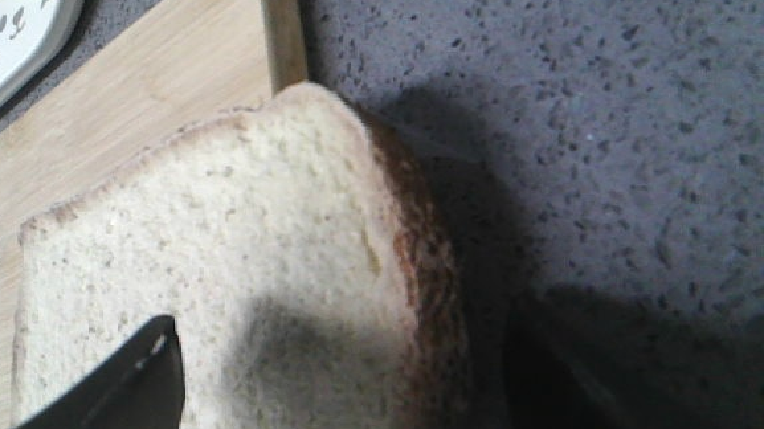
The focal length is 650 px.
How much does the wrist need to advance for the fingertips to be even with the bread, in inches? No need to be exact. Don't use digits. one inch
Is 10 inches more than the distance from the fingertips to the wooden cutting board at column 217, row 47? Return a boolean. true
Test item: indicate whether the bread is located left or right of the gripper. left
